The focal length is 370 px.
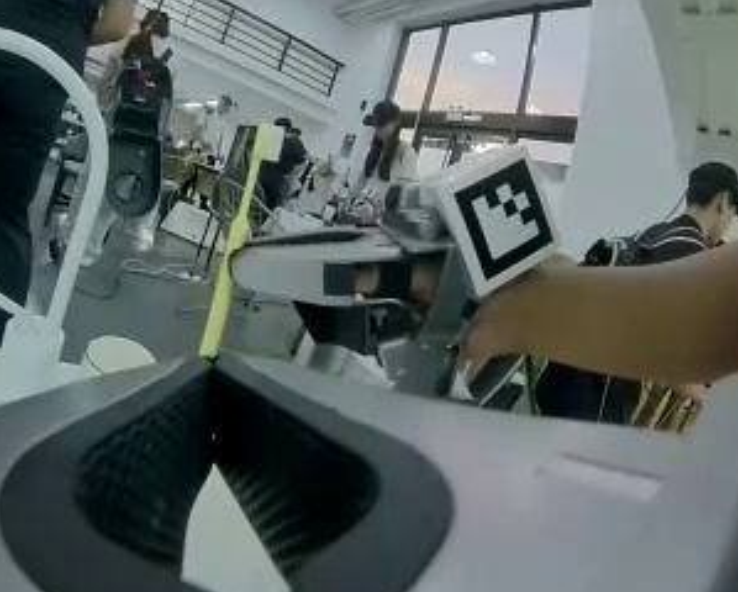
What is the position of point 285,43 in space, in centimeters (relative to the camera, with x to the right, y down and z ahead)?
(-107.4, -394.7, 490.2)

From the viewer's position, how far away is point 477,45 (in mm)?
4808

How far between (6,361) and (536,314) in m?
0.403

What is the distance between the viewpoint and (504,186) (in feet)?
0.717

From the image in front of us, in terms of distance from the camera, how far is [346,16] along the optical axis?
17.302ft

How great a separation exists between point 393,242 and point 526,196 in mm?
84

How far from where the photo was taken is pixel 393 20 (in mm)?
5241

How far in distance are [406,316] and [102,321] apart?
1.432 meters

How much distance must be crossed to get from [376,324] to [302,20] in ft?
21.172

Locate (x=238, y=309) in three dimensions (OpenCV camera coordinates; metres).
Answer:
(-0.697, 0.097, 1.996)

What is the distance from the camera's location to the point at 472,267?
0.223 m

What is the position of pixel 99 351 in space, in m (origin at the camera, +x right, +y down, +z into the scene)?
(-0.235, 0.066, 0.288)

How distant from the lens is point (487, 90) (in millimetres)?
4764

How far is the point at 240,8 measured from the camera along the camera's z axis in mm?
4129

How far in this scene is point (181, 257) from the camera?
7.678 feet

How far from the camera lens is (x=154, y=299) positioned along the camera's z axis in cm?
162.1

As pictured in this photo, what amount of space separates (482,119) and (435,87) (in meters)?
1.000
